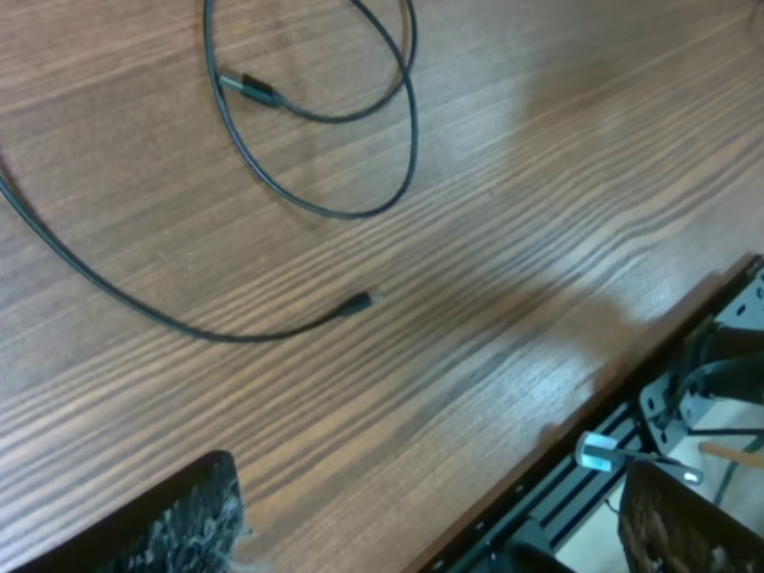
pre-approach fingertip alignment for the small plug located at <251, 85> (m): 0.104 to the left and 0.039 up
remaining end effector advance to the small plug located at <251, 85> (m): 0.254
